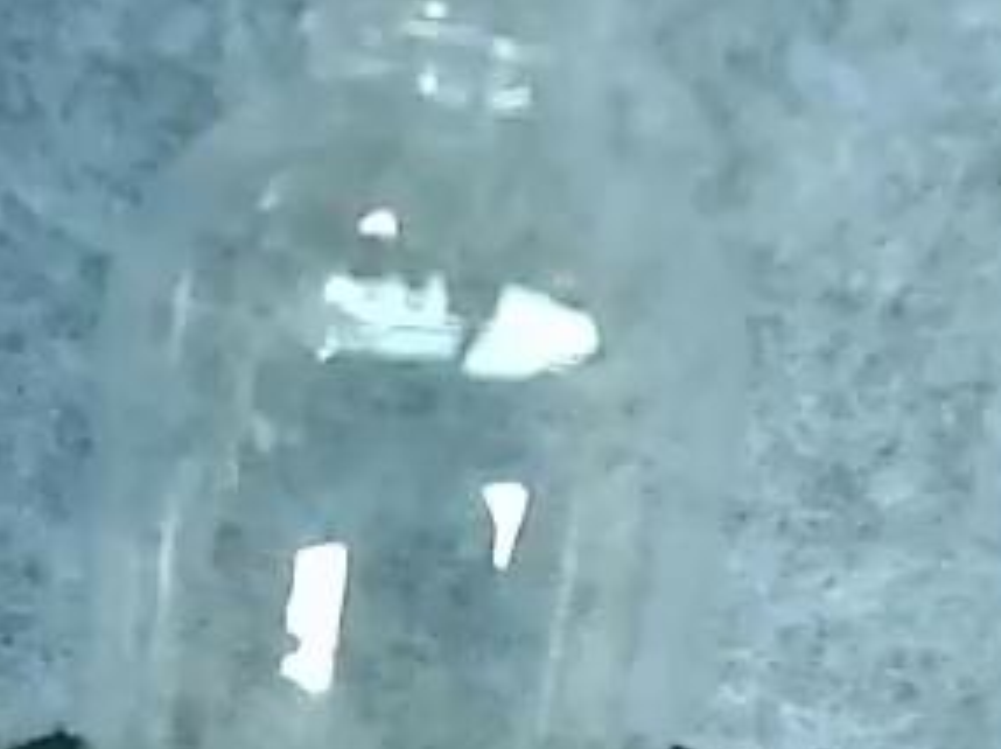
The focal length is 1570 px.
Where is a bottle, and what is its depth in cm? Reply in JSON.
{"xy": [421, 407], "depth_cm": 11.6}
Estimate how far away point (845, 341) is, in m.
0.12
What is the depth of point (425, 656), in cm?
12.3
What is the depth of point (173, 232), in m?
0.12
